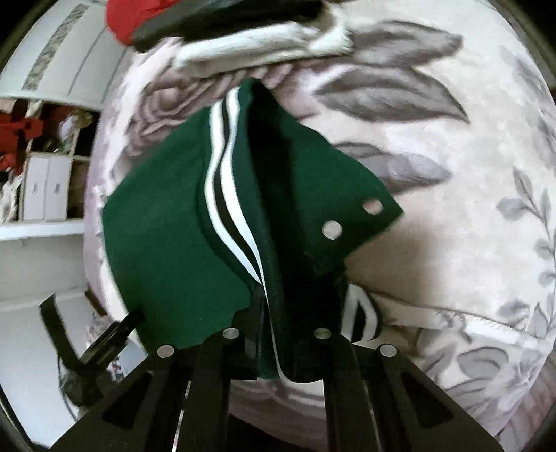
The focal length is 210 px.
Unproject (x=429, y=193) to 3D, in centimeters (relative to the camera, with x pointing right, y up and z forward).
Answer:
(15.2, 4.4, 17.3)

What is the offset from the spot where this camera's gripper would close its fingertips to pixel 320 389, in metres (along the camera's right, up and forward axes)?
(0.055, -0.165, 0.097)

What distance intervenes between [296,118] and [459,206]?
217 mm

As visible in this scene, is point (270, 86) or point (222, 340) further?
point (270, 86)

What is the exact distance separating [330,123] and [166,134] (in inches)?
13.14

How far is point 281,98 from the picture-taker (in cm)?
25.0

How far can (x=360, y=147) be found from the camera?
0.21 m

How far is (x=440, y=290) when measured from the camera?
16.2cm

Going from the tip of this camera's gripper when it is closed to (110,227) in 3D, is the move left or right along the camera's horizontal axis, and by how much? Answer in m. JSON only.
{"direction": "left", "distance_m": 0.239}

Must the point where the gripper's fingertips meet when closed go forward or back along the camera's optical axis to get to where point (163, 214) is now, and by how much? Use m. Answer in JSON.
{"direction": "forward", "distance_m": 0.077}

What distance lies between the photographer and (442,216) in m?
0.17

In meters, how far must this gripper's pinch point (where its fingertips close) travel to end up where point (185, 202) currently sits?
0.14

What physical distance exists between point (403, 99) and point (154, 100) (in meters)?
0.57

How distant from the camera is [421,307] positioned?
0.571 ft

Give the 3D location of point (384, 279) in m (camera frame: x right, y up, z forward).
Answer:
(0.109, -0.044, 0.196)

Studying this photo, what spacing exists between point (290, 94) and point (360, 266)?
238mm

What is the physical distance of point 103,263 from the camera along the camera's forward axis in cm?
54.9

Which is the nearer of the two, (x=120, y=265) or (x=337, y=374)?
(x=337, y=374)

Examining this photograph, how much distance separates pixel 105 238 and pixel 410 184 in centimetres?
39.5

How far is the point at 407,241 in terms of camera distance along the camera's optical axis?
7.29 inches

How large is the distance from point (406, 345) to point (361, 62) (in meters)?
0.36

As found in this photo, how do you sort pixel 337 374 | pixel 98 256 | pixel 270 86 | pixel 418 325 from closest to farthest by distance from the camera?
pixel 337 374
pixel 418 325
pixel 270 86
pixel 98 256

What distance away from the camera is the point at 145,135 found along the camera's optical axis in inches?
16.13

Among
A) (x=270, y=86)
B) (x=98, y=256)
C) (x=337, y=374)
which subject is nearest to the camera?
(x=337, y=374)

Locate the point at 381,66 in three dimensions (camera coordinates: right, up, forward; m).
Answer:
(0.136, 0.223, 0.188)

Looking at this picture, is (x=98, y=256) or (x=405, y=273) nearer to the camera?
(x=405, y=273)

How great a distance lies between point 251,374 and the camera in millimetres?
61
